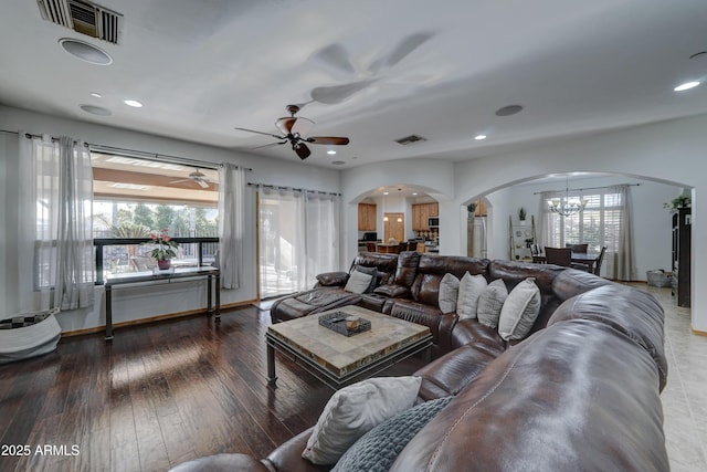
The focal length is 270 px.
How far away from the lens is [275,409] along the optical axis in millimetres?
2090

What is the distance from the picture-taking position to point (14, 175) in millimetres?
3162

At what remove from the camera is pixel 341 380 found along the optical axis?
1.75 metres

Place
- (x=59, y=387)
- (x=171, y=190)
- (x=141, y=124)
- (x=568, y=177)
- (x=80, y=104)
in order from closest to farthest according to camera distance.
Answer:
(x=59, y=387) < (x=80, y=104) < (x=141, y=124) < (x=171, y=190) < (x=568, y=177)

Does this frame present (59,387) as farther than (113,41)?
Yes

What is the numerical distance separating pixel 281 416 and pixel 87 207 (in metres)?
3.63

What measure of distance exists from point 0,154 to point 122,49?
2.49 m

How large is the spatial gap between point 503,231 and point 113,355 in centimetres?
882

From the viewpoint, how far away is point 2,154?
3100 mm

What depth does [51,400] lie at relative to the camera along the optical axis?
215cm

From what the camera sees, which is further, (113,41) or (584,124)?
(584,124)

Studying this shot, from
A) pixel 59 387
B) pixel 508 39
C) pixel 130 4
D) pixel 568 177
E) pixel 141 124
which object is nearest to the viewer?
pixel 130 4

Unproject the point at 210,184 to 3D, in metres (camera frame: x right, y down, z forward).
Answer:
(-2.76, -1.00, 5.30)

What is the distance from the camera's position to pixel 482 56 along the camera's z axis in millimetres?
2168

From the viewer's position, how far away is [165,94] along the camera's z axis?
2.77 meters

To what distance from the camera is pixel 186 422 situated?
193 cm

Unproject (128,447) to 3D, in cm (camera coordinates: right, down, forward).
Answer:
(-142, 133, 173)

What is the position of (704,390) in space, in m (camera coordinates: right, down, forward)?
(2.94, 1.30, 2.30)

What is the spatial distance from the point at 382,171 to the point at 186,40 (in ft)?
13.2

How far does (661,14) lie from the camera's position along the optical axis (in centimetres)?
172

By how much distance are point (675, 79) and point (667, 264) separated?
6.02 m

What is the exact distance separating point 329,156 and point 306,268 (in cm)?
225
